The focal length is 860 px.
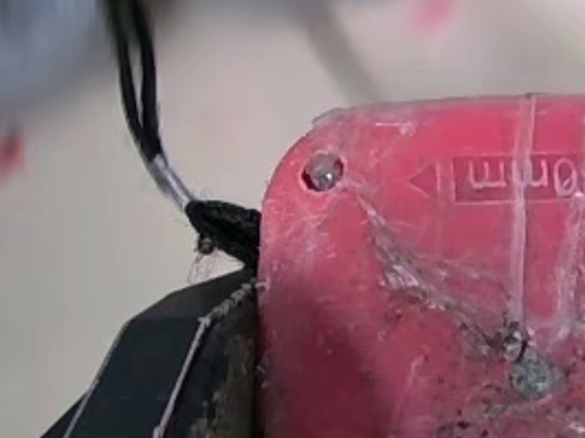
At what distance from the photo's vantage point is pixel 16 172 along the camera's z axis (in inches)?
6.28

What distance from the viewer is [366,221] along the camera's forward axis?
0.284 feet

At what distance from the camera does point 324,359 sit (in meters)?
0.085

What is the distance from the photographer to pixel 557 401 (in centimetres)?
7.7

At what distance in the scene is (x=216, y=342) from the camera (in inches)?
3.20

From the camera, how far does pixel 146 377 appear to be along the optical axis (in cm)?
7.3

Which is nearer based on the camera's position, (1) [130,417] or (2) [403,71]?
(1) [130,417]

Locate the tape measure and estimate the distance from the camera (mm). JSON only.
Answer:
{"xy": [535, 375], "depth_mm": 79}

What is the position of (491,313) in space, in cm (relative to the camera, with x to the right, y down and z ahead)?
(1.9, 0.9, 8.1)

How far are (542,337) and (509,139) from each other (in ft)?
0.067

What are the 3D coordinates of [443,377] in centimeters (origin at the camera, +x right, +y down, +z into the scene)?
(1.4, 1.5, 8.1)

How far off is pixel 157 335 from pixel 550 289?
0.037 metres

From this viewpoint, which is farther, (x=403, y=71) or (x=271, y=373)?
(x=403, y=71)

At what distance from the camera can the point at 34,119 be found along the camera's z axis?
16.0 centimetres

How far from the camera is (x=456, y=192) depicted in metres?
0.085
